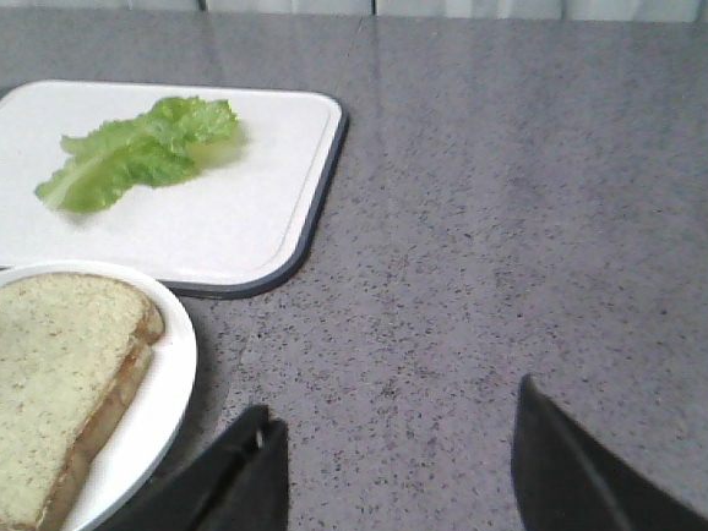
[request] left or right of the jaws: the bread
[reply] Hmm, left.
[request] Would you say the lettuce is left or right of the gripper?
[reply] Easy: left.
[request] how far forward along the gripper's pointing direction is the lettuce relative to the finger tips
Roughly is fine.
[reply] I'd say 0.35 m.
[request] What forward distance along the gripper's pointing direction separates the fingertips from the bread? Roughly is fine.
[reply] Approximately 0.19 m.
